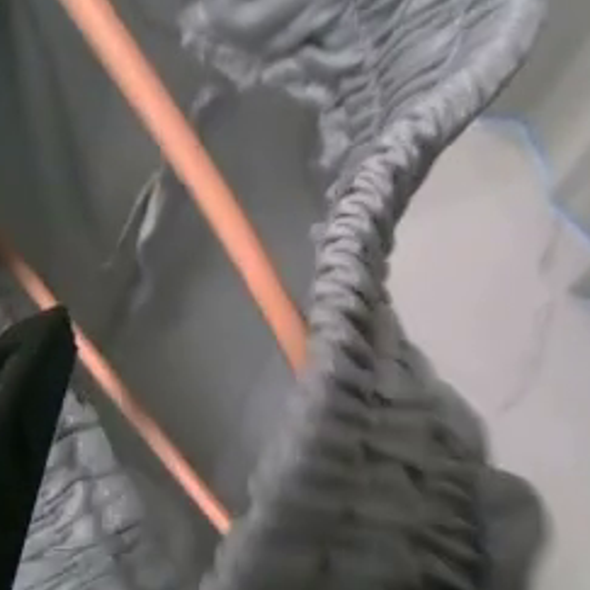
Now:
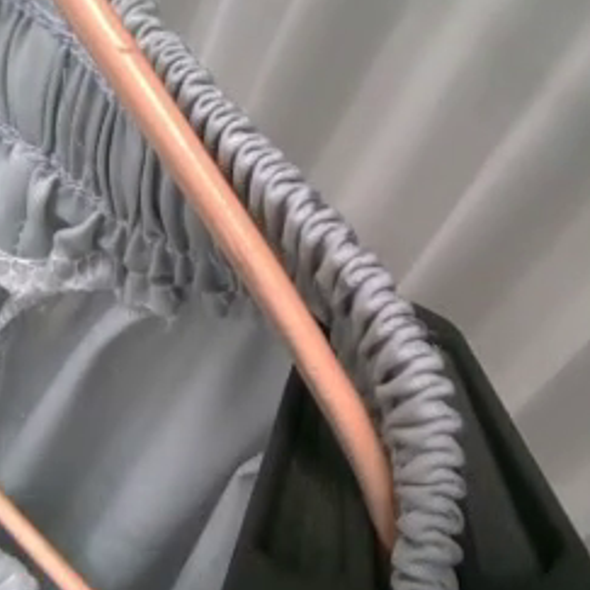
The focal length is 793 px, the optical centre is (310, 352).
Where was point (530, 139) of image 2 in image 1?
out of view
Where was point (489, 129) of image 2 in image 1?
out of view
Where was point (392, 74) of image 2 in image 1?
out of view
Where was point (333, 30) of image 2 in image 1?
out of view
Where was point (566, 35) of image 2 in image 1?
out of view
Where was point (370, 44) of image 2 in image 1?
out of view
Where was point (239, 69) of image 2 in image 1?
out of view
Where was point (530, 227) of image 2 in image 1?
out of view
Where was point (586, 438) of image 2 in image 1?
out of view
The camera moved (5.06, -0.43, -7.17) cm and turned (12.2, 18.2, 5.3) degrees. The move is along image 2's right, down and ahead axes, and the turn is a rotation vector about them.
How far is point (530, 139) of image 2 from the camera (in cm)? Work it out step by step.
Match in image 1: out of view, so can't triangulate
Estimated depth ~ 101.1 cm
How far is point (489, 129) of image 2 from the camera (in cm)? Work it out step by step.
Match in image 1: out of view, so can't triangulate
Estimated depth ~ 107.5 cm
